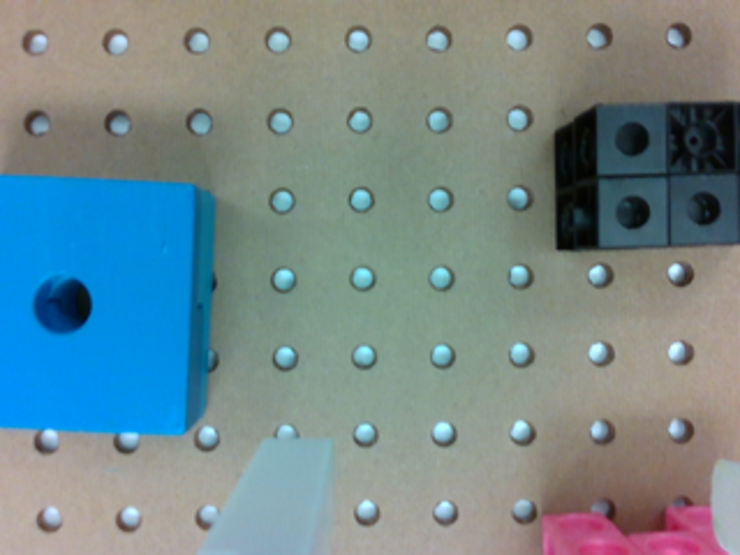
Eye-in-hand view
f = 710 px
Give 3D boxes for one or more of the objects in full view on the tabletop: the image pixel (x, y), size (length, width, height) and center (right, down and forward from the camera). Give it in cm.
- black cube block: [565, 160]; [1.7, 0.3, 1.5]; [5.7, -3.5, 21.0] cm

